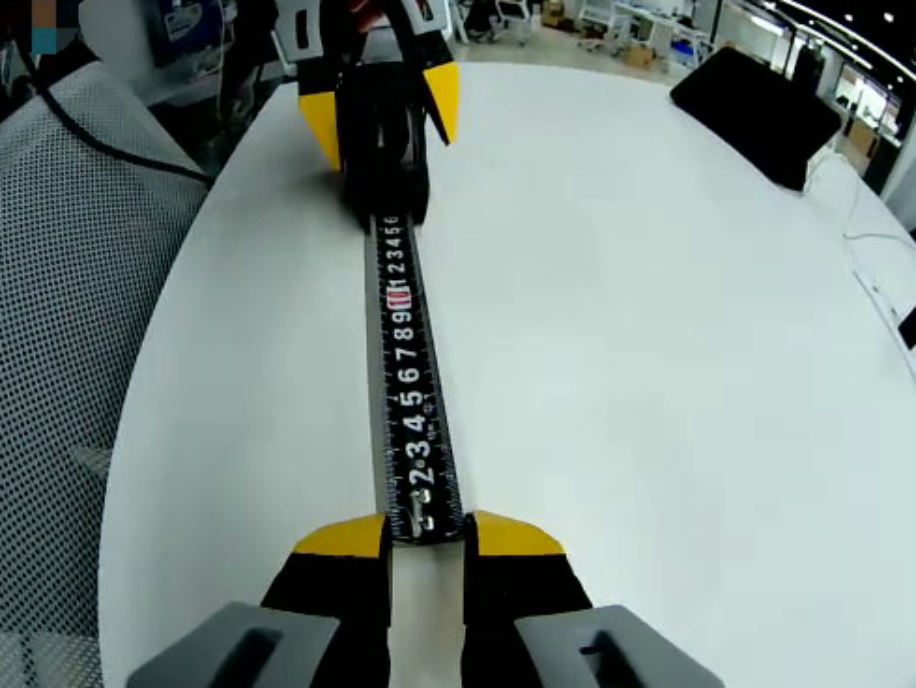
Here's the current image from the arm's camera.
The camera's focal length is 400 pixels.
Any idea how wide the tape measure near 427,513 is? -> 2.4 centimeters
